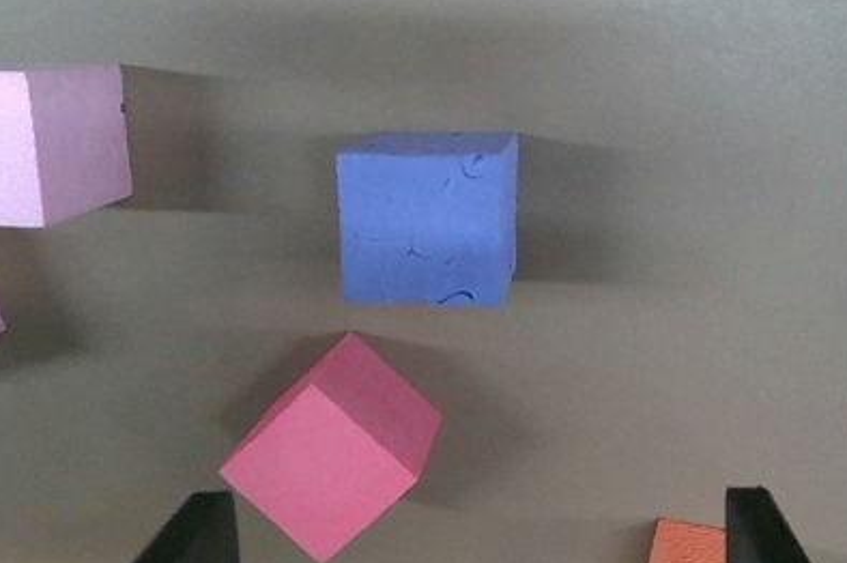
- If you index the photo as a matrix with rows counted from the top, does the pink block @ <340, 448> sit in an earlier row than the purple-blue block @ <426, 196>?
- No
- If y counts upward from the bottom of the image, does min(y of the purple-blue block @ <426, 196>, y of the pink block @ <340, 448>) equal the y of the purple-blue block @ <426, 196>?
- No
